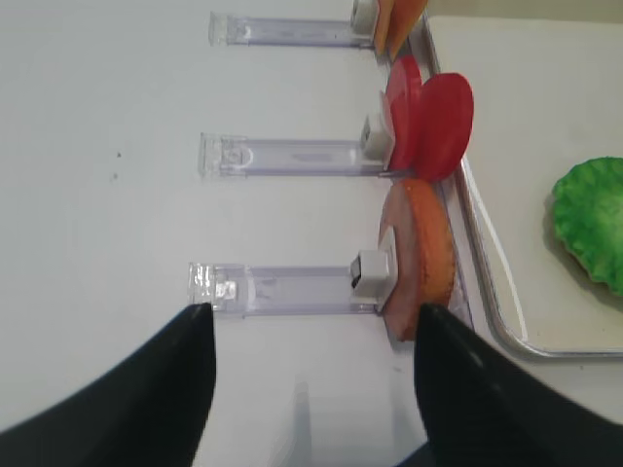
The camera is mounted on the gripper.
Is the distance from the camera to point x=119, y=72 smaller than the distance from the camera to point x=596, y=193? Return a boolean.
False
Range to point x=551, y=257? (in cm)
35.2
quick q: point x=323, y=402 farther from cam than point x=475, y=19? Return a boolean.
False
